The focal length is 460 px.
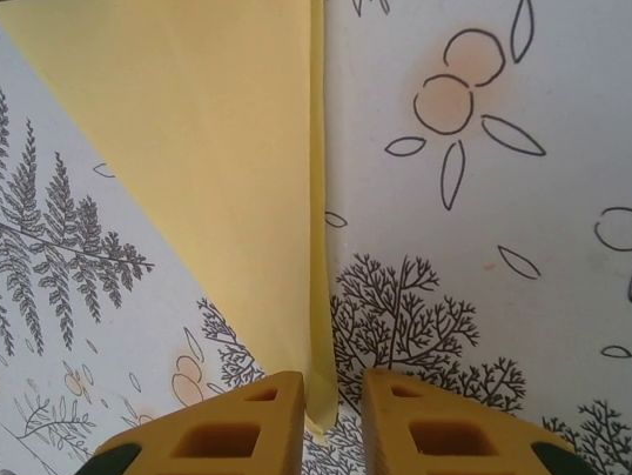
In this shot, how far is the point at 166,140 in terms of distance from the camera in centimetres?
10.2

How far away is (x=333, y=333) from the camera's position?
0.095 meters

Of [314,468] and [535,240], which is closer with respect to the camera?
[535,240]

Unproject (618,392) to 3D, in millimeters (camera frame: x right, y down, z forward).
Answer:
(47, 24, 71)

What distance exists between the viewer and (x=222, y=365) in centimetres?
11.4

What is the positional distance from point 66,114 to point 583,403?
0.128 metres

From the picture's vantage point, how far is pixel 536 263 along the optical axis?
7.1cm

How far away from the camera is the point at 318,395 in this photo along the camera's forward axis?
0.326 ft

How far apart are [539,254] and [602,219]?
0.010m

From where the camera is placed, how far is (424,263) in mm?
81

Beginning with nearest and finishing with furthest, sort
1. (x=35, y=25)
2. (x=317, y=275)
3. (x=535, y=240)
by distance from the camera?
1. (x=535, y=240)
2. (x=317, y=275)
3. (x=35, y=25)

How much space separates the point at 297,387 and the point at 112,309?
70mm

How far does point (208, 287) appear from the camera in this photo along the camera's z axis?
0.108 meters

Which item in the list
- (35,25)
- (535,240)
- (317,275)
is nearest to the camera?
(535,240)

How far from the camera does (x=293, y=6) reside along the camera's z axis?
7.9 centimetres

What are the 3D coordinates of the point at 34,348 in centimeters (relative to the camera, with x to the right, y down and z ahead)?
(-9.3, 3.7, 15.7)

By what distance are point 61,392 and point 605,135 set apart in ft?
0.554

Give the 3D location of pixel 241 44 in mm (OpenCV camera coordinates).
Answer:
(-14, -36, 86)

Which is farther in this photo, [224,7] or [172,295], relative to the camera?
[172,295]

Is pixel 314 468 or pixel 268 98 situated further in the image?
pixel 314 468

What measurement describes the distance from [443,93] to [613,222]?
3.1cm

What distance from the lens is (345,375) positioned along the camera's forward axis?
0.096 metres

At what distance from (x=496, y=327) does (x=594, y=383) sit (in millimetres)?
17
